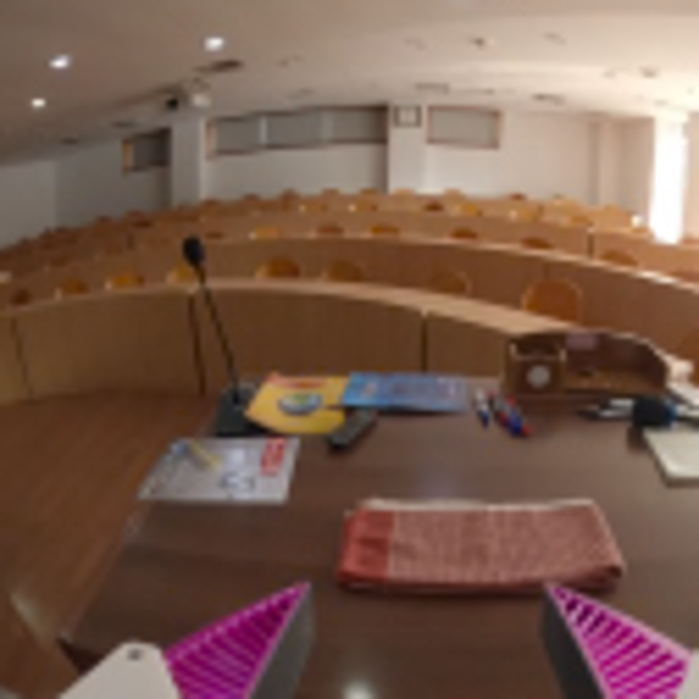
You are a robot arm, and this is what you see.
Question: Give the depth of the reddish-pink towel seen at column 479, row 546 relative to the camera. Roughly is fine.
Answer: ~0.60 m

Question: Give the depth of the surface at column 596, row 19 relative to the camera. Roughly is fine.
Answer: ~1.96 m

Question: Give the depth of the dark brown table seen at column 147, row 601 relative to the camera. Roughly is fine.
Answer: ~0.55 m

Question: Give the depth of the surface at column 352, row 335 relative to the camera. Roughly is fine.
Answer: ~2.73 m

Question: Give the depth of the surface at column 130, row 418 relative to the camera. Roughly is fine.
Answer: ~3.10 m

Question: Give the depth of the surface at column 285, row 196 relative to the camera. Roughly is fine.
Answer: ~6.77 m

